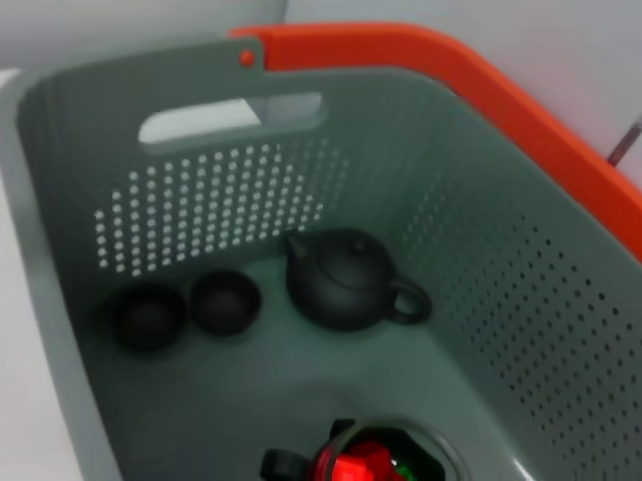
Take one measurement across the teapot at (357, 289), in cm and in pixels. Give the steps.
Actual size ≈ 6.9 cm
Opposite edges: (354, 230), (360, 329)
Size in the image = √((360 - 354)² + (329 - 230)²) = 99 px
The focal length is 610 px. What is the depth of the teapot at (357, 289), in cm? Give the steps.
Depth = focal length · actual size / size in the image = 610 · 6.9 / 99 = 42.5 cm
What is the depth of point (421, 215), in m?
0.419
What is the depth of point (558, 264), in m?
0.335
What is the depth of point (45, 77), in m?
0.255
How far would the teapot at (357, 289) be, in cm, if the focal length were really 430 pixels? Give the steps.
Depth = focal length · actual size / size in the image = 430 · 6.9 / 99 = 30.0 cm
